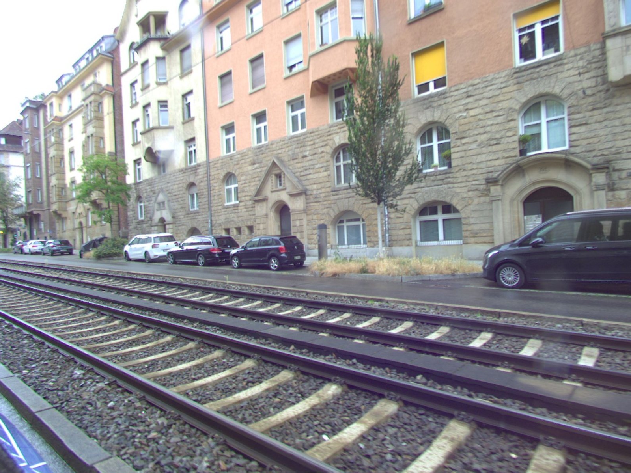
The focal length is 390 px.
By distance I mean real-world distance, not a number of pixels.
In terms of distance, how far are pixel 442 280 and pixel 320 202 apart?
9.58 meters

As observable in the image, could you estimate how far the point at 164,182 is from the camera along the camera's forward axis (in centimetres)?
3107

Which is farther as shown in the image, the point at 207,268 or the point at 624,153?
the point at 207,268

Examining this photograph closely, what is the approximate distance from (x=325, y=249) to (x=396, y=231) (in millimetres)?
3238

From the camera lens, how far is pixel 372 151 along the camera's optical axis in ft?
44.9

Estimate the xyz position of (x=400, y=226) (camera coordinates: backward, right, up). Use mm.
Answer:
(-17370, 3780, 409)

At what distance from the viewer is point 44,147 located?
51.1 metres

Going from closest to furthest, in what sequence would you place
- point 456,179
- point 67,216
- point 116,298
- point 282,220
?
point 116,298
point 456,179
point 282,220
point 67,216

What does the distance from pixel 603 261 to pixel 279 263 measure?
1082cm

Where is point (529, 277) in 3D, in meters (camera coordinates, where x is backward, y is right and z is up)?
(-9.80, 5.35, -1.00)

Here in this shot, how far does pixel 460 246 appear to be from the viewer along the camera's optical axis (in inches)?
626

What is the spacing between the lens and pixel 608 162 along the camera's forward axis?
12.2m

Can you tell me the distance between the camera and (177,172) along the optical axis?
29760 mm

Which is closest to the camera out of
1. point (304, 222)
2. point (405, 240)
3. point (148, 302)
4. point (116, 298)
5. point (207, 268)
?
point (148, 302)

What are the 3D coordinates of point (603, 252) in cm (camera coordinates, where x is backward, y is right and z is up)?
(-874, 644, -33)

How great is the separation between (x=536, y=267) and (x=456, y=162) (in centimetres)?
702

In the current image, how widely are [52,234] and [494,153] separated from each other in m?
54.6

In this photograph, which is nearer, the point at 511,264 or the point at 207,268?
the point at 511,264

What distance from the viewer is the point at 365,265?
1318 centimetres

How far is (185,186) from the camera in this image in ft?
94.9

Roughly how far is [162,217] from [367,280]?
23.1 m

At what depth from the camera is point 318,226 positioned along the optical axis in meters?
20.6

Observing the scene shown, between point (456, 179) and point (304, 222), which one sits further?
point (304, 222)
